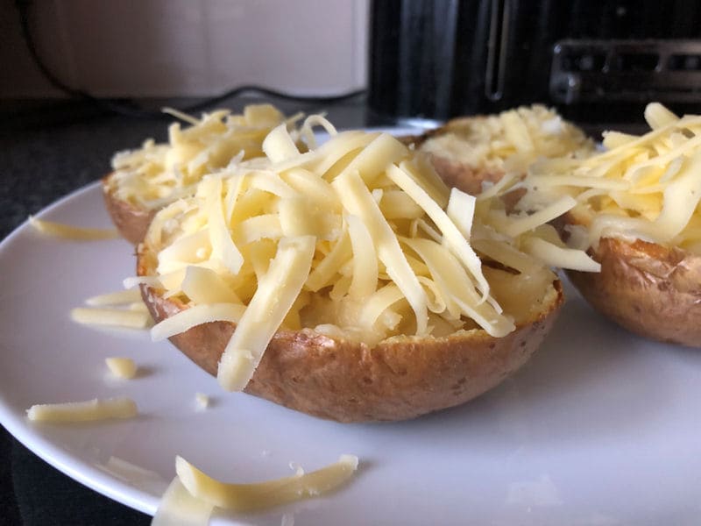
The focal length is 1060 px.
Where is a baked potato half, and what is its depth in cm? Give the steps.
Pixel: (348, 281)
Edges: (138, 260), (562, 302)
Apparent size = sqrt((562 - 138)**2 + (302 - 260)**2) = 426 px
Actual size ~ 10.5 cm
Distance from the camera = focal length * actual size / apparent size = 1060 * 10.5 / 426 = 26.1 cm
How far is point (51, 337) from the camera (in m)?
0.304
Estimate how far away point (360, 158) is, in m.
0.267
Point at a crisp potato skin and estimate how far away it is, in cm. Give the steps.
Pixel: (365, 367)
Edges: (176, 346), (527, 360)
Apparent size = sqrt((527 - 176)**2 + (360 - 346)**2) = 351 px
Actual size ~ 8.5 cm
Distance from the camera = focal length * actual size / apparent size = 1060 * 8.5 / 351 = 25.7 cm
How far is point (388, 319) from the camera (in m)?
0.252
